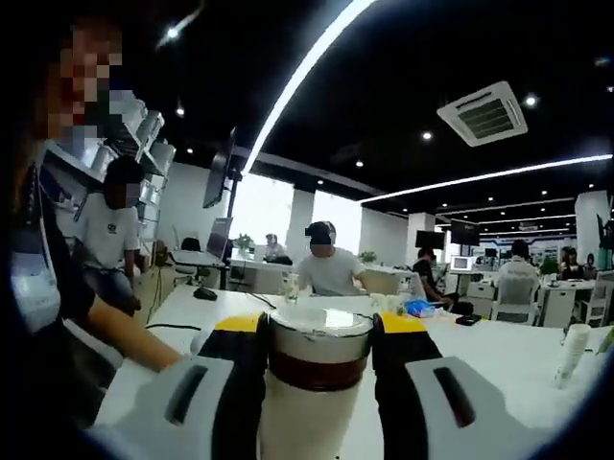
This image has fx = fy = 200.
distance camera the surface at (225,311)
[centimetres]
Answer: about 58.3 centimetres
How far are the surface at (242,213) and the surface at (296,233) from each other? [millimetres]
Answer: about 1395 millimetres
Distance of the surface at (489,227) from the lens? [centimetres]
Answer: about 463.6 centimetres
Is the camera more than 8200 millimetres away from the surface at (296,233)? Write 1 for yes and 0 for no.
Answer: 0
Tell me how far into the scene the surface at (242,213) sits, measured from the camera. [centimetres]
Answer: about 439.7 centimetres
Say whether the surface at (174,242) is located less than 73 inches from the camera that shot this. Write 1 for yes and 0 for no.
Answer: 0
